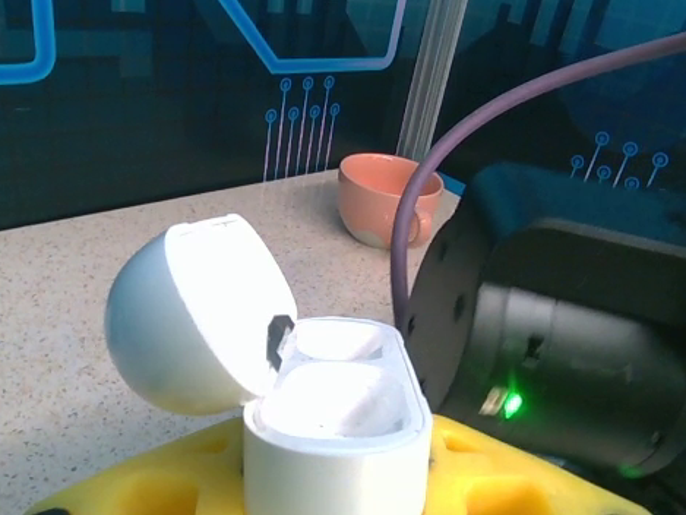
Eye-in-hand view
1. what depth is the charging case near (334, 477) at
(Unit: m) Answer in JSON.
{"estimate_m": 0.056}
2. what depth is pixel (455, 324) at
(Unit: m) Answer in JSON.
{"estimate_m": 0.131}
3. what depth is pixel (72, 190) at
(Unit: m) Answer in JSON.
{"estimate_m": 0.581}
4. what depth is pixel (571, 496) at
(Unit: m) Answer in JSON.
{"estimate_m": 0.065}
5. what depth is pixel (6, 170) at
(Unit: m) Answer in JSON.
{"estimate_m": 0.526}
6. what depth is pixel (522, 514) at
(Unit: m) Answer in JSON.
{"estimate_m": 0.068}
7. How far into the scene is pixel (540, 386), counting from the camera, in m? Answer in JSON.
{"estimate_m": 0.122}
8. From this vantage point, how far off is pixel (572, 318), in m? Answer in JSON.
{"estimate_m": 0.123}
